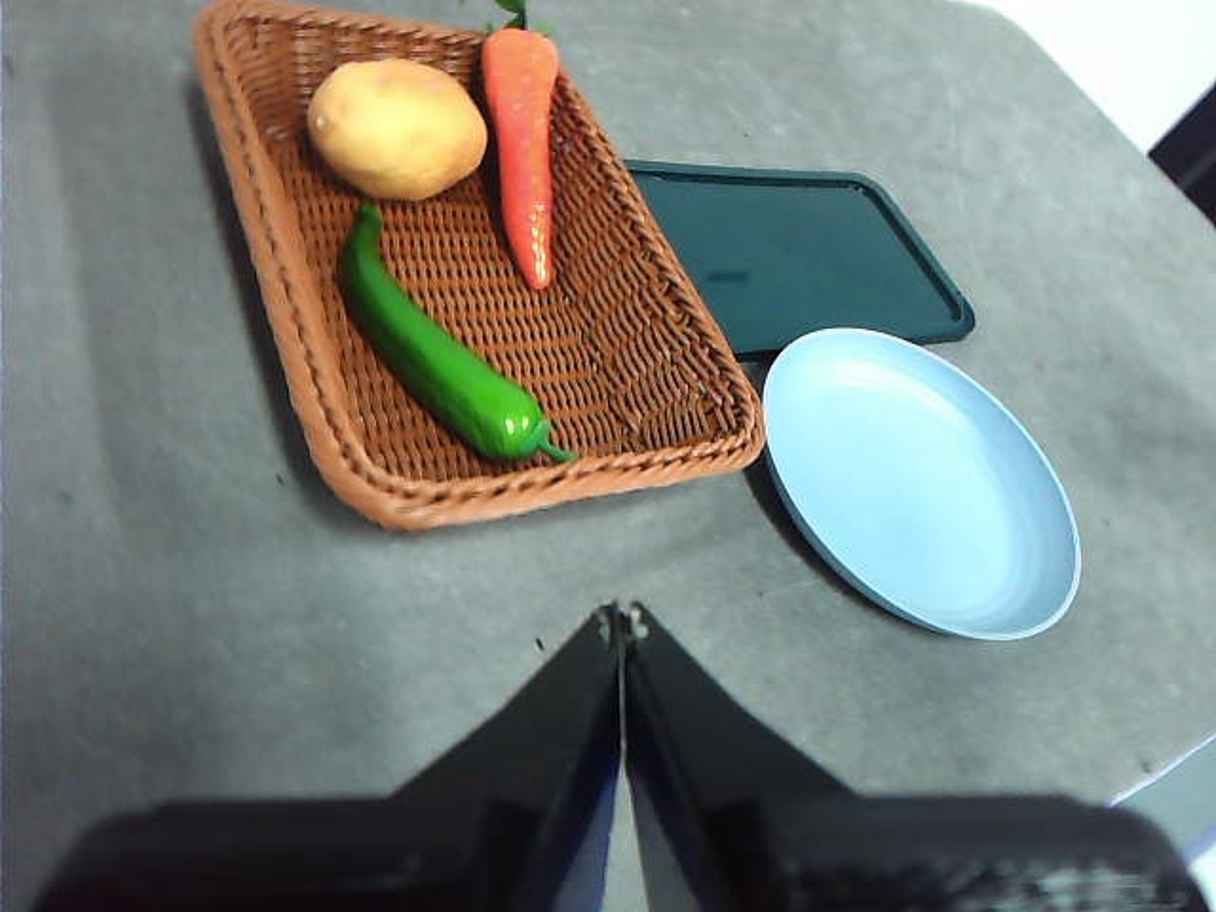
the tan potato grasp width: 3.4 inches
the tan potato near (396, 128) ↔ the orange carrot near (523, 139) distance: 2.8 inches
farther from lens, the tan potato or the woven wicker basket: the tan potato
